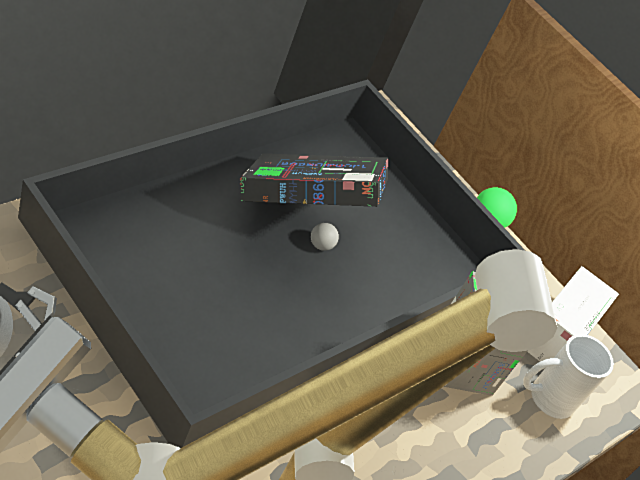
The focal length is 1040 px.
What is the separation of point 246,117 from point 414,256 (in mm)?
322

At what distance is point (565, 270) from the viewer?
1.95m

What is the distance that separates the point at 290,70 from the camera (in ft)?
10.03

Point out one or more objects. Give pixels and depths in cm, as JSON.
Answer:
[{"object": "mug", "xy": [566, 378], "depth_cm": 137.5}, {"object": "ball", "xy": [499, 204], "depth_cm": 158.9}]

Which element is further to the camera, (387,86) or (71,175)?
(387,86)

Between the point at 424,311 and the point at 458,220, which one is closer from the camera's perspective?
the point at 424,311

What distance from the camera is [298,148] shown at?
162.2 centimetres

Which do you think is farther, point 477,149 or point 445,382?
point 477,149

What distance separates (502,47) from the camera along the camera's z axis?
1.90 meters

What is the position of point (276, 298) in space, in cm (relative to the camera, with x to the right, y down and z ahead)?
(-5.9, 8.0, 141.4)

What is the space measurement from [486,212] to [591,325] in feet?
0.75

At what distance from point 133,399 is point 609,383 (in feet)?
2.26

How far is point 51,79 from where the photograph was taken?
114.66 inches

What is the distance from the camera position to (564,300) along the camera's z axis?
1.47 metres

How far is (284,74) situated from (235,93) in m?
0.16

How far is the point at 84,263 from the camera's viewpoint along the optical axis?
126.5 cm

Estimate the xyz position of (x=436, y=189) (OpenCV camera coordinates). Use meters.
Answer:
(0.180, -0.078, 1.609)

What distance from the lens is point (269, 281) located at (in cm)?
143.0
